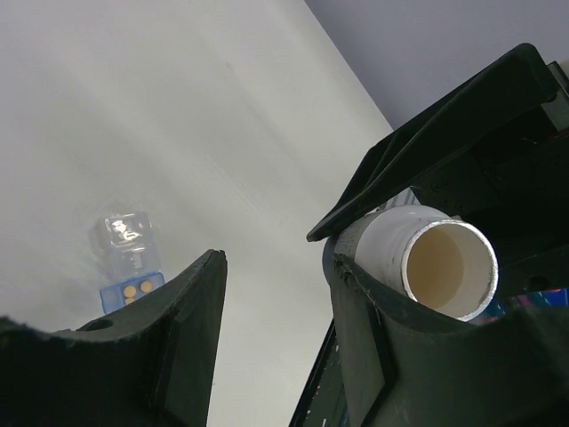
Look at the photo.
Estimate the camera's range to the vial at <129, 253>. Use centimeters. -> Roughly 30.2 centimeters from the viewpoint.
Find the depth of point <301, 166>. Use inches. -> Looks like 20.0 inches.
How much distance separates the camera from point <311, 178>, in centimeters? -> Close to 51.6 centimeters.
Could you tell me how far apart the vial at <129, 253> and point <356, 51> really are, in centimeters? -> ~58.7 centimeters
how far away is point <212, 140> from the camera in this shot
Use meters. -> Depth: 0.415 meters.
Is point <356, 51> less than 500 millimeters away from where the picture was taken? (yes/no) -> No.
